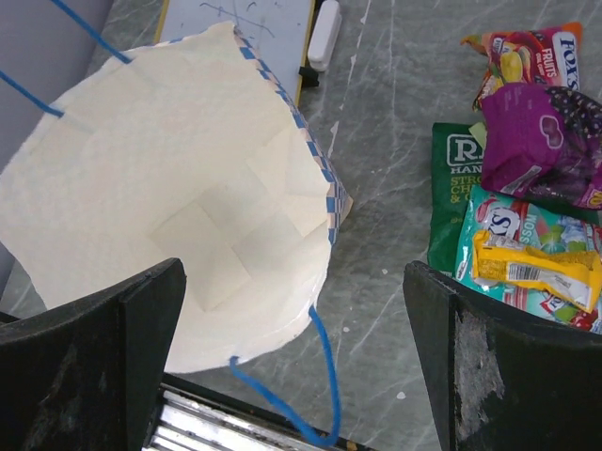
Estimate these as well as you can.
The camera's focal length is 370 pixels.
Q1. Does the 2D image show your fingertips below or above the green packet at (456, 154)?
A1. below

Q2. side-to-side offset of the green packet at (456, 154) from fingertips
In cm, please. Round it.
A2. right 20 cm

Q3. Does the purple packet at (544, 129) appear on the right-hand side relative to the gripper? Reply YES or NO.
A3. YES

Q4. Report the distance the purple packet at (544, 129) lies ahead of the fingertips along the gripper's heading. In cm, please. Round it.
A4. approx. 25 cm

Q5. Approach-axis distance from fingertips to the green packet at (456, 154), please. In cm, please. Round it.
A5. approx. 30 cm

